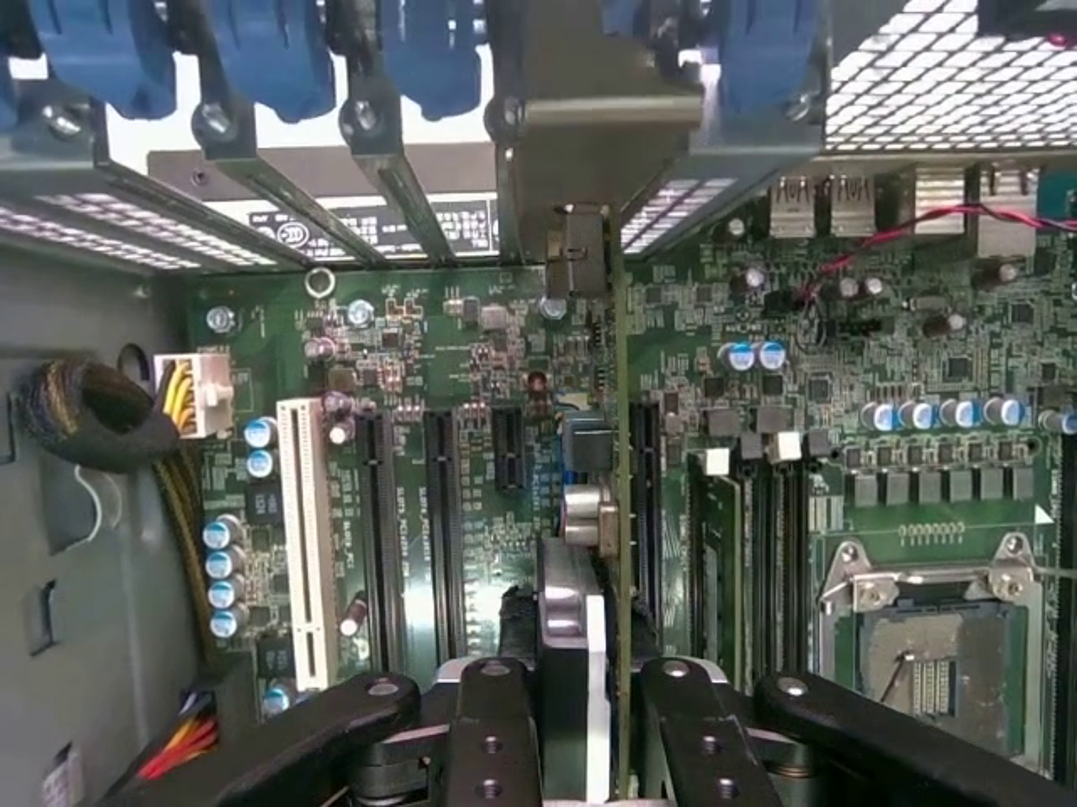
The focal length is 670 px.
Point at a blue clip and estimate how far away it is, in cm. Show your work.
Pixel: (270, 58)
Opposite edges: (224, 68), (325, 42)
Span in the image = √((325 - 224)² + (68 - 42)²) = 104 px
Actual span ≈ 1.2 cm
Distance from the camera = focal length × actual span / span in the image = 670 × 1.2 / 104 = 7.7 cm
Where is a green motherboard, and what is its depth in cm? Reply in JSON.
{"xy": [453, 337], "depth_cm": 20.2}
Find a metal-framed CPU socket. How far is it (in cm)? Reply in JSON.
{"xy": [916, 646], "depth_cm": 21.4}
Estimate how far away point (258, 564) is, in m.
0.203
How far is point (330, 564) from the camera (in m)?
0.201
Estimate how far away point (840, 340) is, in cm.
20.3
